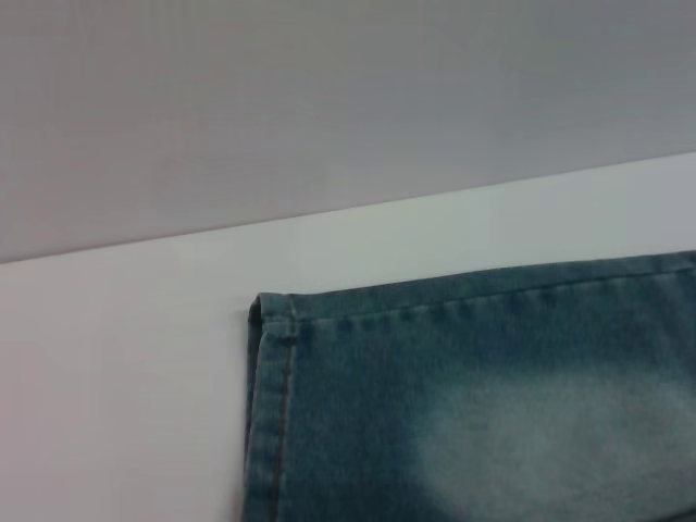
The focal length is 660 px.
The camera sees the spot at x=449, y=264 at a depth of 42.4 cm.
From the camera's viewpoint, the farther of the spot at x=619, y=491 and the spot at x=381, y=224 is the spot at x=381, y=224.
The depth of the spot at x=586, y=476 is 34.1 cm.
